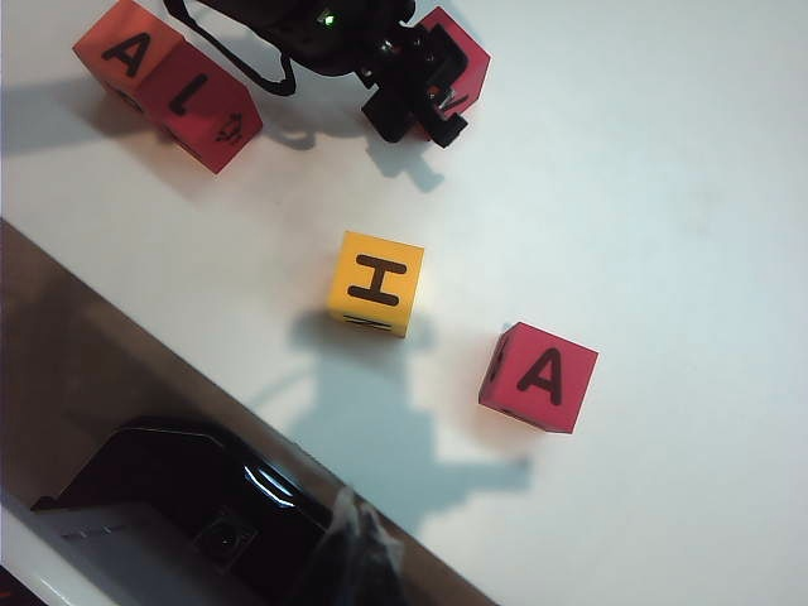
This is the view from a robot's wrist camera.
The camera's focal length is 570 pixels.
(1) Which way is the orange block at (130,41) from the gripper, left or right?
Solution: left
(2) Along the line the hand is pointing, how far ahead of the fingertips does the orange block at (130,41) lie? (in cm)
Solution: 34.4
